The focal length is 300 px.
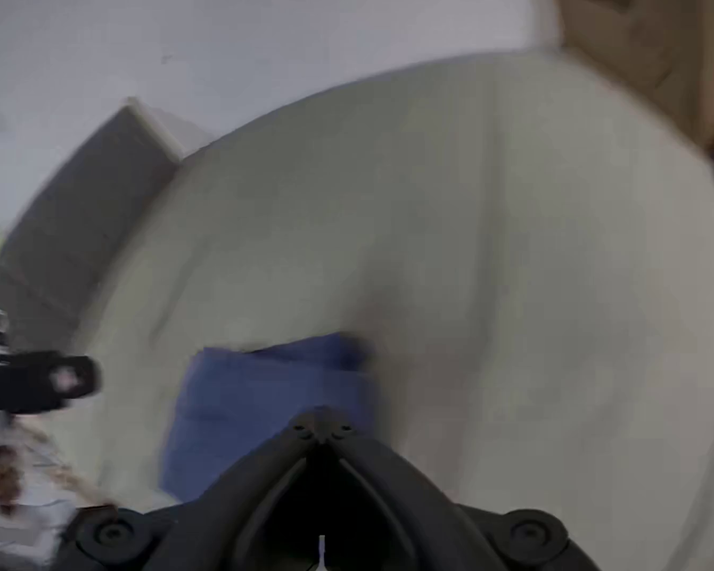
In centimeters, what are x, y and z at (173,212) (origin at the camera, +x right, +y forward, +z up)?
(-52.8, 74.9, 21.6)

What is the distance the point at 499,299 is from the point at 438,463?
0.504 feet

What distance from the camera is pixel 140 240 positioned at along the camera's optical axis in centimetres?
74.7

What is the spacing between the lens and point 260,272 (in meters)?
0.418

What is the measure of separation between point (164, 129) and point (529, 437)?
4.732 ft

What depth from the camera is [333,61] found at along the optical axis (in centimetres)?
78.5

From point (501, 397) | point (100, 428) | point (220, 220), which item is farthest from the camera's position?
point (220, 220)

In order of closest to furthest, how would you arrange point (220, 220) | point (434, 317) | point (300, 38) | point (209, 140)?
point (434, 317), point (220, 220), point (300, 38), point (209, 140)

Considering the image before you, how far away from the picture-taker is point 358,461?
7.0 cm

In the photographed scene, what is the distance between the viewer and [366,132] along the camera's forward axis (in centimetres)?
56.0

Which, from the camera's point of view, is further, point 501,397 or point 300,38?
point 300,38

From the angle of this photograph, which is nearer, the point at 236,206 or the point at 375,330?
the point at 375,330

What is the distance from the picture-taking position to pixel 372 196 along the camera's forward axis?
0.424 m

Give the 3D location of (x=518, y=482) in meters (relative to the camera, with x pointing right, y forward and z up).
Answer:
(0.123, 0.173, -0.143)

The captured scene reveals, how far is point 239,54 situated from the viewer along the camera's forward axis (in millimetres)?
763

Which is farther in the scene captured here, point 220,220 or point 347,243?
point 220,220

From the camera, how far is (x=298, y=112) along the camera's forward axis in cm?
82.2

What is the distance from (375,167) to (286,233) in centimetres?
18.1

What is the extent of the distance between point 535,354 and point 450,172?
277 millimetres

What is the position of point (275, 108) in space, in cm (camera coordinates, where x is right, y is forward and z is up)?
(-27.8, 94.0, 64.1)

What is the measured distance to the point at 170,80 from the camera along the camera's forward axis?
0.822 metres

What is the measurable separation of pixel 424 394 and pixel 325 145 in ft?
1.739

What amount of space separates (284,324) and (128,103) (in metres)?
1.326
